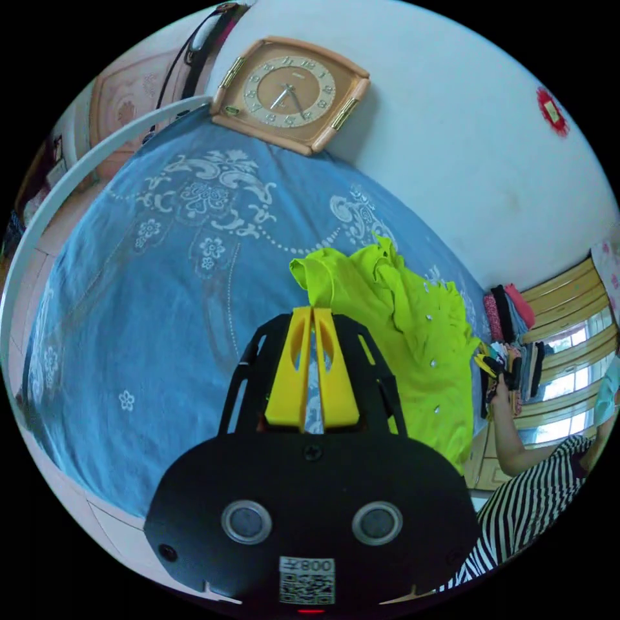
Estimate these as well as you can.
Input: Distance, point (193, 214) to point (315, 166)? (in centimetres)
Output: 39.7 centimeters
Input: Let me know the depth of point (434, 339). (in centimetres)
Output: 46.4 centimeters
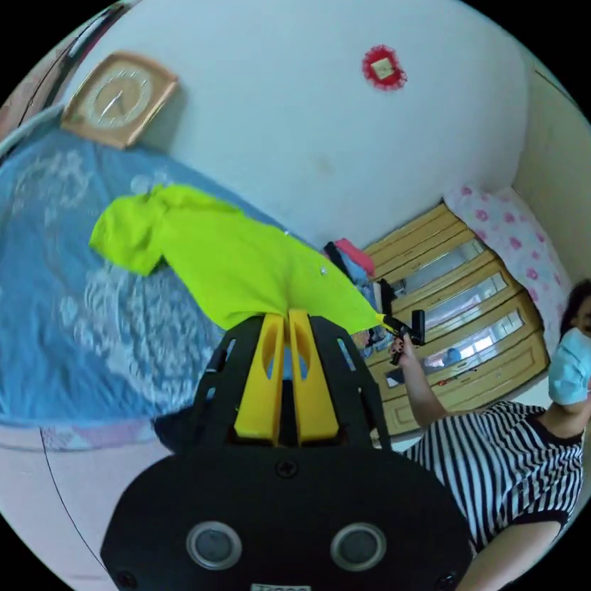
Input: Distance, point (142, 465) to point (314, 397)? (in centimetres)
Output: 97.8 centimeters
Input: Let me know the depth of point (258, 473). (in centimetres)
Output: 4.0 centimeters
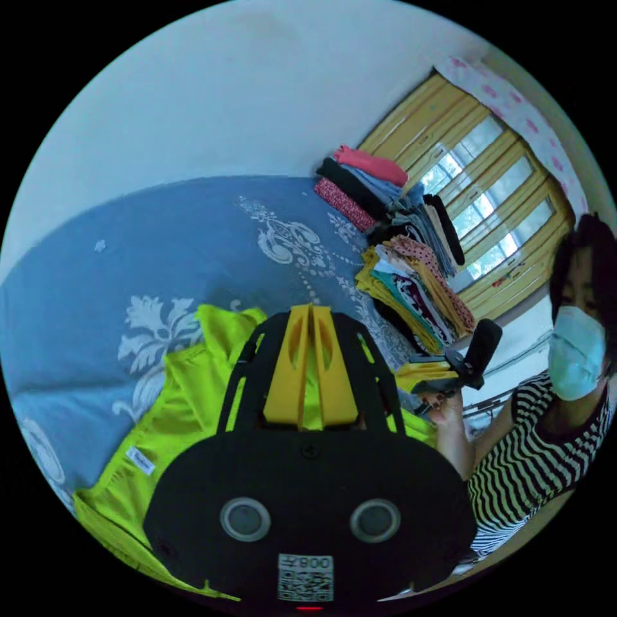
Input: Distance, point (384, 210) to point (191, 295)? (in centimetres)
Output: 80.7 centimeters
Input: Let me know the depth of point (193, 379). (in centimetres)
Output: 16.7 centimeters
